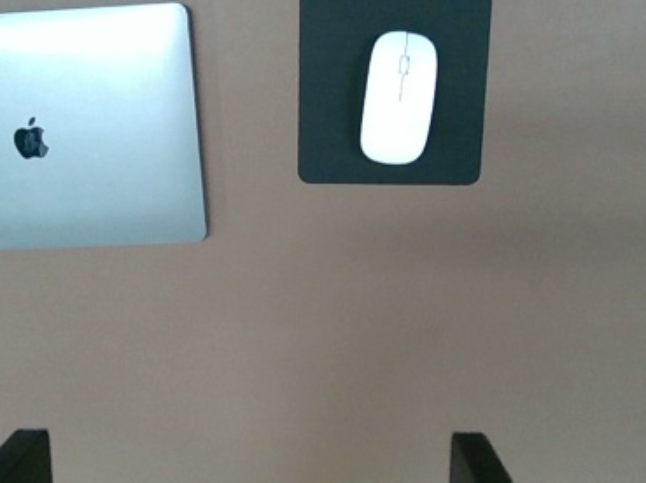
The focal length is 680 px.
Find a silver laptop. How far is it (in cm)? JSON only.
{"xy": [25, 132], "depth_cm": 60.7}
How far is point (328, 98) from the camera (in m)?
0.603
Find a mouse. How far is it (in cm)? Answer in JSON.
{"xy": [405, 62], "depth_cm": 56.8}
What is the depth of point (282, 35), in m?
0.591
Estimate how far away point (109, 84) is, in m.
0.593
